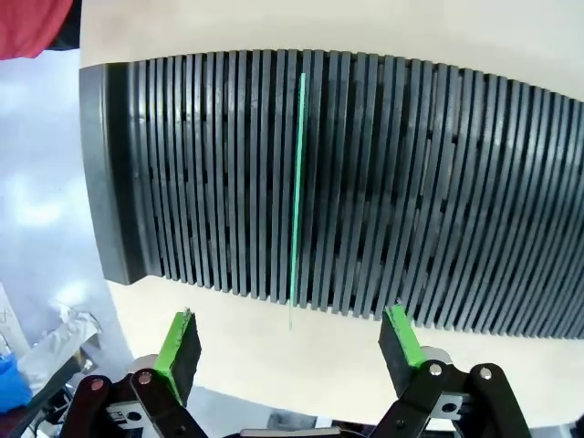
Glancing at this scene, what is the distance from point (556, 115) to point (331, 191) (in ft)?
0.510

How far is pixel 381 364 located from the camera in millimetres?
259

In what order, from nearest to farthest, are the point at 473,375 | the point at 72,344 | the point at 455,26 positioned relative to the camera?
the point at 473,375, the point at 455,26, the point at 72,344

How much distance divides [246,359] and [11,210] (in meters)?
2.459

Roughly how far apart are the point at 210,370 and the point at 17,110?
2121mm

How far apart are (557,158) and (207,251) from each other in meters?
0.254

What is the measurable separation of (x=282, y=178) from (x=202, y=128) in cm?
6.4

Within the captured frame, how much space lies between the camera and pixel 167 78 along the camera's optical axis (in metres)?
0.201

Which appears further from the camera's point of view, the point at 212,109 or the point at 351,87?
the point at 212,109

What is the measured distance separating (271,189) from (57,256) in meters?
2.144

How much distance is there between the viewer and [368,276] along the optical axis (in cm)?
22.1

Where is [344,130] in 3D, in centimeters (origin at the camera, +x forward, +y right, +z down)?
(18.8, 3.1, -5.5)

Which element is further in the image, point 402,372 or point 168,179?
point 168,179

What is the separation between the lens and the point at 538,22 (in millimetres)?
145

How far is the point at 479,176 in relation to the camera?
0.578 ft

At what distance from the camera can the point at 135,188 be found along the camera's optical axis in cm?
23.7

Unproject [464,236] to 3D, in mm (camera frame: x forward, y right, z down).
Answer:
(192, 111, 8)

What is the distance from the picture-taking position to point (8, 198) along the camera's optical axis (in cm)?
173.0

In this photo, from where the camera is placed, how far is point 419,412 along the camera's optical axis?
77 mm

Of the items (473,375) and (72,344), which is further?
(72,344)

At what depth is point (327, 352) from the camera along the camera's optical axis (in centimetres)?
26.8

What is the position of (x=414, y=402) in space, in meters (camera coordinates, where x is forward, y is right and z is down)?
(0.081, 0.036, 0.052)

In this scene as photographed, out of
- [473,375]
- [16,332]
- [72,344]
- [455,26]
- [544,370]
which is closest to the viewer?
[473,375]
